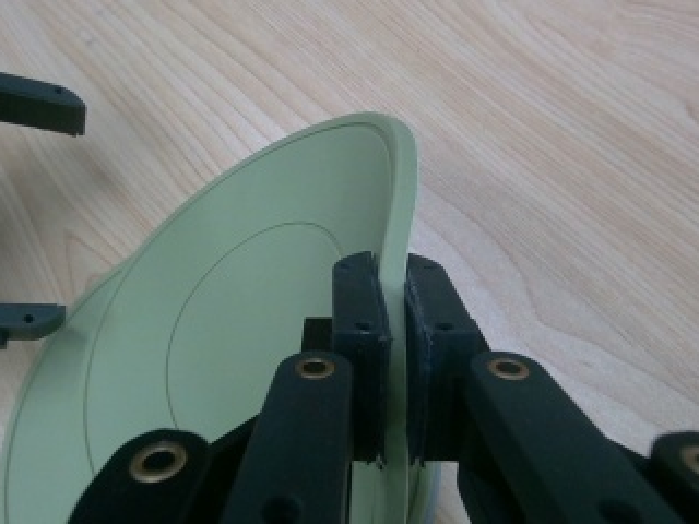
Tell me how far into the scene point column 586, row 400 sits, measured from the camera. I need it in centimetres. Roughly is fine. Around 16 centimetres
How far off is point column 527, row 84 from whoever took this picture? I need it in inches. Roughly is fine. Around 8 inches
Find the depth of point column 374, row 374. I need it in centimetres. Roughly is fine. Around 8 centimetres
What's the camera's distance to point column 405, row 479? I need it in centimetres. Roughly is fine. Around 8 centimetres
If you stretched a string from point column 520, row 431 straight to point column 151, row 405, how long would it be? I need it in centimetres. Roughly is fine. Around 15 centimetres
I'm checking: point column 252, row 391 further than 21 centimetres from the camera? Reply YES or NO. NO
